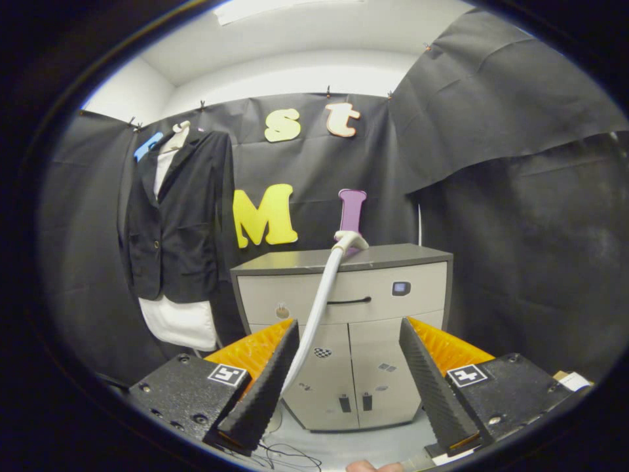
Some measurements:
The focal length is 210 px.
**Give the 3D distance separating point column 514, row 316 and point column 343, row 143. [m]**
1.153 m

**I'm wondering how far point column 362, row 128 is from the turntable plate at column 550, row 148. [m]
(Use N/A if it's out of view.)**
N/A

**Give me the depth of the grey cabinet at column 348, row 288. [m]
(Use N/A if it's out of view.)**
0.448 m

